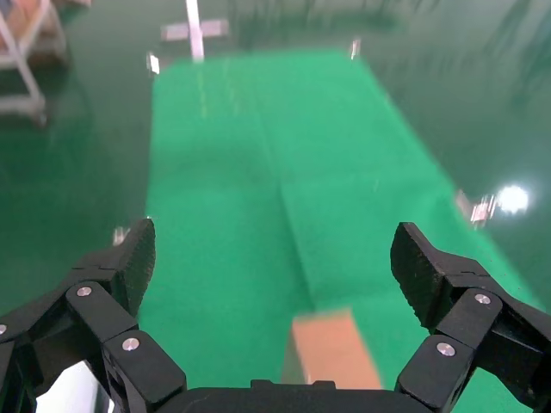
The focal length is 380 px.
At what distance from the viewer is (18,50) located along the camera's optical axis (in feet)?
6.34

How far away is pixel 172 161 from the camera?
0.86 meters

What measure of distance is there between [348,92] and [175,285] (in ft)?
2.24

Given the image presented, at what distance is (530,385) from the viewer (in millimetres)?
98

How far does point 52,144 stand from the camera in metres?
1.96

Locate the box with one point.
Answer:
(333, 348)

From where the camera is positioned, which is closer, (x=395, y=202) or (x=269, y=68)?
(x=395, y=202)

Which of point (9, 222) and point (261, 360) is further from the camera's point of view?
point (9, 222)

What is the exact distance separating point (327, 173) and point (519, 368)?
72.4 centimetres

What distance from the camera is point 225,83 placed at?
107.7 cm

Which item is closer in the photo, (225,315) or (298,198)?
(225,315)

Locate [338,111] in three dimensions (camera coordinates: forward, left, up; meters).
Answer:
(0.957, -0.157, 0.239)

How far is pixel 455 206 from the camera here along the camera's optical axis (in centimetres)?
73.3

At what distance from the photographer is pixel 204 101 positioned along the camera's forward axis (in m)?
1.02

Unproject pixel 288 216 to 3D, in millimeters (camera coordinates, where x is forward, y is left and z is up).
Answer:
(735, -24, -19)

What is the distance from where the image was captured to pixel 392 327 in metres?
0.57

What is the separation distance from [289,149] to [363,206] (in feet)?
0.75

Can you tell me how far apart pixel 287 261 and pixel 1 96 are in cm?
243.6
